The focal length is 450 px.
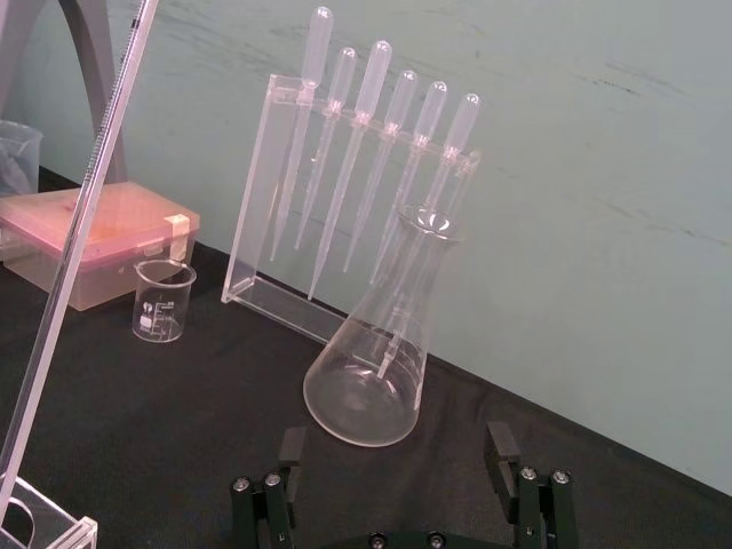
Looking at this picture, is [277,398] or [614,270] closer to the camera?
[277,398]

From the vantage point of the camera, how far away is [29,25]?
0.29 m

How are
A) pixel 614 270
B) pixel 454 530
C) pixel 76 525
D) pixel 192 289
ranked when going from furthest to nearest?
pixel 614 270 → pixel 192 289 → pixel 454 530 → pixel 76 525

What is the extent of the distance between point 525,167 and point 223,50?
47.6 centimetres

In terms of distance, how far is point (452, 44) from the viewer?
1.867 feet

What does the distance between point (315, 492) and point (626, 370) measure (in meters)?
0.53

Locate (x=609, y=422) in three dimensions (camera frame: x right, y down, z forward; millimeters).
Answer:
(351, 207, 658)

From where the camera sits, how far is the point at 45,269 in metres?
0.32

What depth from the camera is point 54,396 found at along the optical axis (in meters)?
0.26

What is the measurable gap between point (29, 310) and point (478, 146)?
51.8 centimetres

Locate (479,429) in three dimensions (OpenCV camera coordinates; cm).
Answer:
(8.7, 11.7, 35.6)

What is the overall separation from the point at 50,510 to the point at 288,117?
28.2 centimetres

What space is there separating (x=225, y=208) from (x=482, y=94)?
0.45 m

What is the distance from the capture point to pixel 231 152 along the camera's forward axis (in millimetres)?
723

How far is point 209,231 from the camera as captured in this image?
30.90 inches

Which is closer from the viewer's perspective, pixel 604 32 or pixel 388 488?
pixel 388 488

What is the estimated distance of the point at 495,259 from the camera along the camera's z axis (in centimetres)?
63.7

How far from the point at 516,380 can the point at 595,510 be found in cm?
37.3

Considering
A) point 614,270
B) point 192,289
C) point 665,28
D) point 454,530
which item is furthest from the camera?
point 614,270

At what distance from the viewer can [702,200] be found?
0.53 metres

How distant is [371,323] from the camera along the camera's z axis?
295 millimetres

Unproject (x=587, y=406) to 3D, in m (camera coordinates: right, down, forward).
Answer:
(0.320, 0.185, 0.661)

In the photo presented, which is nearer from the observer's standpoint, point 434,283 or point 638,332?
point 434,283
